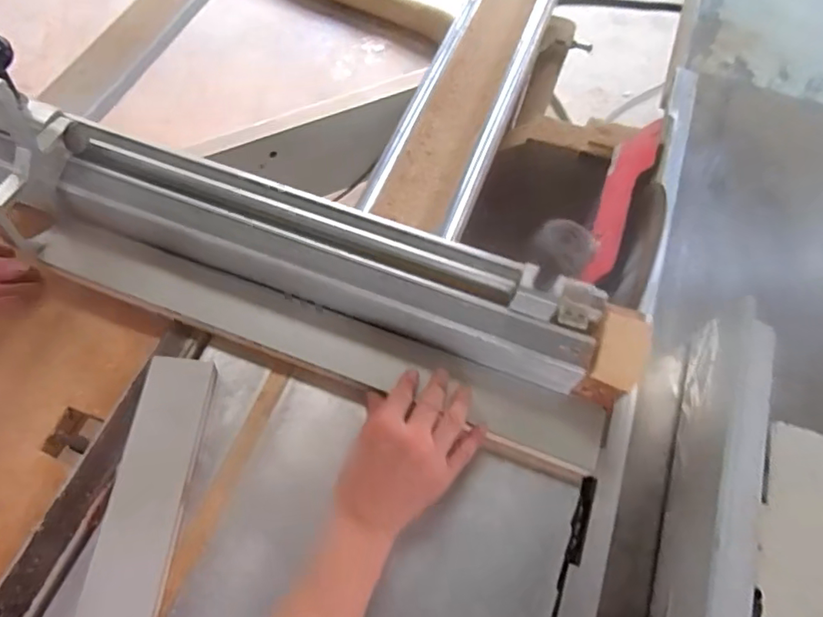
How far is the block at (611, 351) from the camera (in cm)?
51.2
